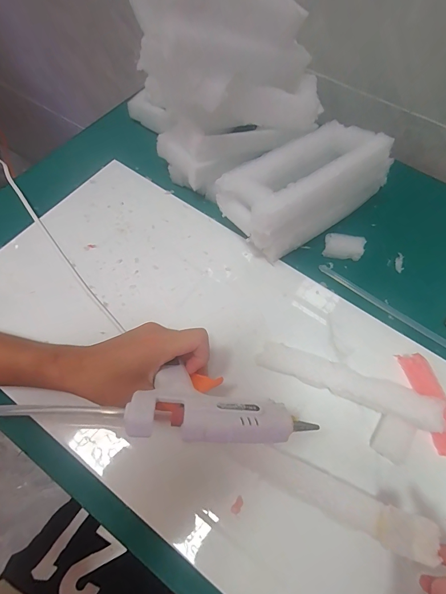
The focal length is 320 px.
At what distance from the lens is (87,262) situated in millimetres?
390

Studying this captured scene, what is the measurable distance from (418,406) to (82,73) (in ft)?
4.082

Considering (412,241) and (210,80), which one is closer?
(210,80)

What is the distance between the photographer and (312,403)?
1.072ft

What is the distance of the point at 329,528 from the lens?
28.4 cm

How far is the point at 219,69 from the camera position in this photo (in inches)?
12.62

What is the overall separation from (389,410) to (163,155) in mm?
404

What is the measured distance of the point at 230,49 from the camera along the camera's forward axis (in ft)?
1.037

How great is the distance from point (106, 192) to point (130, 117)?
0.154 m

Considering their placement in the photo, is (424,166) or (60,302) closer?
(60,302)

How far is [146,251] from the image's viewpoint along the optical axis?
15.68 inches

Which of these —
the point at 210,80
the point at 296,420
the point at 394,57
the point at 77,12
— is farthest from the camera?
the point at 77,12

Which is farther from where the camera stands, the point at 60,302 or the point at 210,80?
the point at 60,302

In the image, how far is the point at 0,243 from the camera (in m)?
0.401

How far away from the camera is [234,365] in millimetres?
341

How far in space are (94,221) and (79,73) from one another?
35.43 inches

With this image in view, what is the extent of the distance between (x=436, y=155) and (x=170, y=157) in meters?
0.414

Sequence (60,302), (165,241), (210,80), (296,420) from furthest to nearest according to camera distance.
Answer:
(165,241), (60,302), (210,80), (296,420)

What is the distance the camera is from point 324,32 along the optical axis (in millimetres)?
475

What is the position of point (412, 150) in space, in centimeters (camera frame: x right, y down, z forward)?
(30.3, -23.5, 51.7)

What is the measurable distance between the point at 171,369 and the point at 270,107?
32.5 centimetres

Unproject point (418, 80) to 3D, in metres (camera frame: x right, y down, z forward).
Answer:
(0.283, -0.312, 0.466)

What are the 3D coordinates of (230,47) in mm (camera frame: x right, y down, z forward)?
(7, -243, 314)
